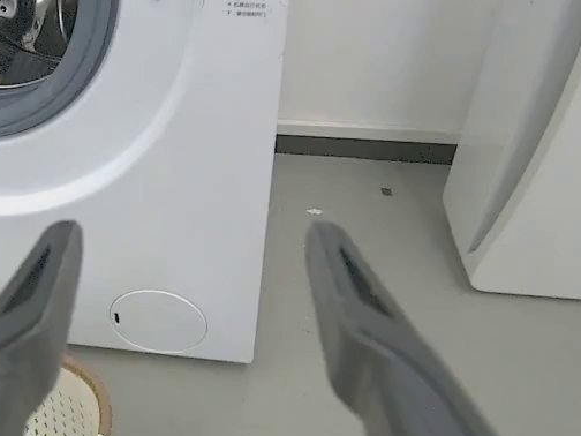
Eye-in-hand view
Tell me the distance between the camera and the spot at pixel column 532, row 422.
Approximately 70.5 centimetres.
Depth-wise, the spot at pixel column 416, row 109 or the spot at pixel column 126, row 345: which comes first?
The spot at pixel column 126, row 345.
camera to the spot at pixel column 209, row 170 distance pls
Approximately 50.0 centimetres.
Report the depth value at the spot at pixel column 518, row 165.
Approximately 74.6 centimetres.
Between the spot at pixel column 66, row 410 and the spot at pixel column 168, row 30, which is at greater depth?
The spot at pixel column 66, row 410.
